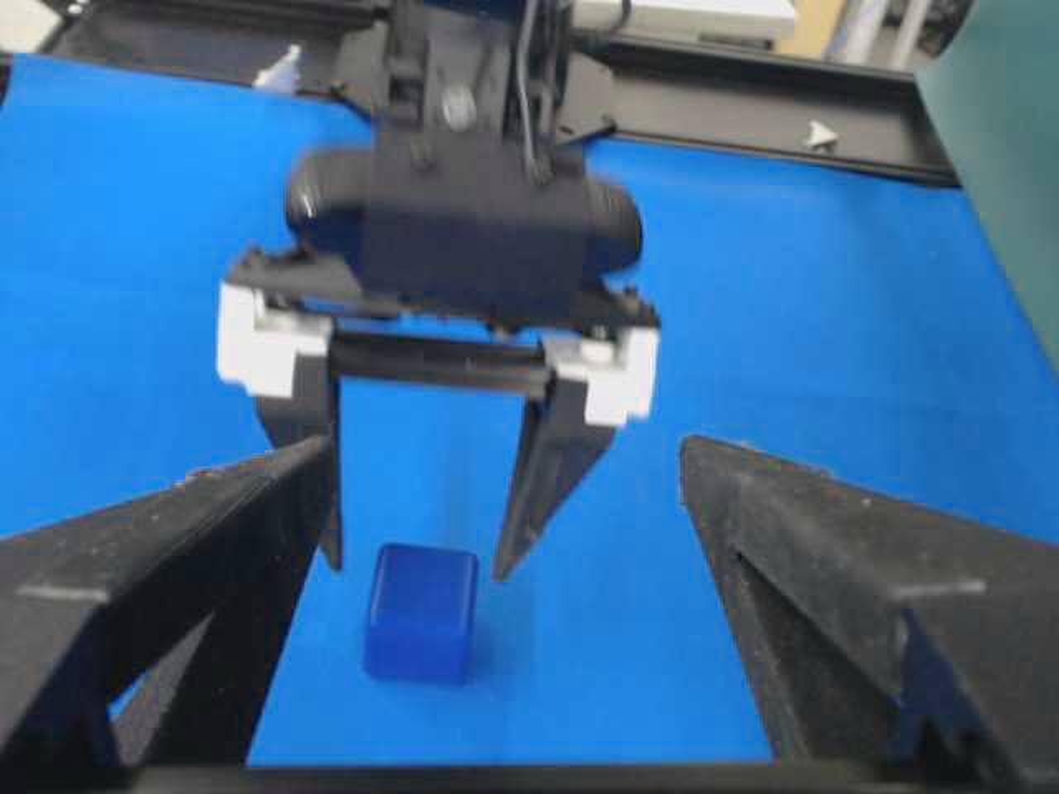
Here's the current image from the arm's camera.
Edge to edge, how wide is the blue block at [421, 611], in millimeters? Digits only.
38
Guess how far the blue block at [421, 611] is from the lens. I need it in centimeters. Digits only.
39.9
